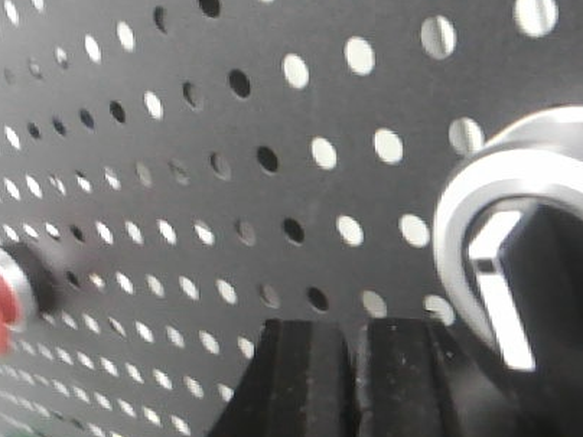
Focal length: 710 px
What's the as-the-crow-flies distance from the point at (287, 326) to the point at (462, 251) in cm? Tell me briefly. Best guess: 2.8 cm.
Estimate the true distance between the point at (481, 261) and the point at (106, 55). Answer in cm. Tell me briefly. Straight line: 11.6 cm.
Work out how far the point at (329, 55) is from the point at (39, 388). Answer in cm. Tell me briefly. roughly 22.3 cm
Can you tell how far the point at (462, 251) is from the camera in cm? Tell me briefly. It's 10.1 cm away.
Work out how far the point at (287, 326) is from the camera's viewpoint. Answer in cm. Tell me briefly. That's 10.8 cm.
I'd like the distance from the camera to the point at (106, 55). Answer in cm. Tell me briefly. I'd say 17.0 cm.
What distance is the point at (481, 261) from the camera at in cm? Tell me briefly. Around 8.5 cm.
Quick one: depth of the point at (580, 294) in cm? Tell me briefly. I'd say 9.1 cm.
